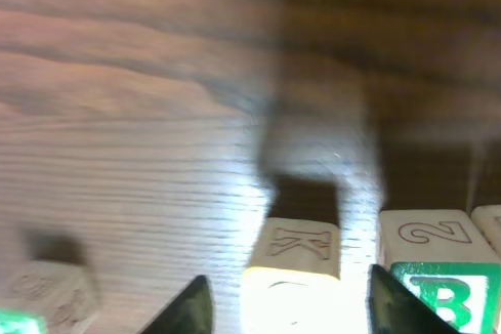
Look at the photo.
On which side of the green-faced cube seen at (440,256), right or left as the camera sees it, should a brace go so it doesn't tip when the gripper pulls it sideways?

Left.

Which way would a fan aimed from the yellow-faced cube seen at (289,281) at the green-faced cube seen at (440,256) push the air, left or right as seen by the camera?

Right.

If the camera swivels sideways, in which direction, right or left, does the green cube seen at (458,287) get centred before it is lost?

Right.

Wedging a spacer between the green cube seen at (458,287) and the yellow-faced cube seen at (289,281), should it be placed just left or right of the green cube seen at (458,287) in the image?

Left.

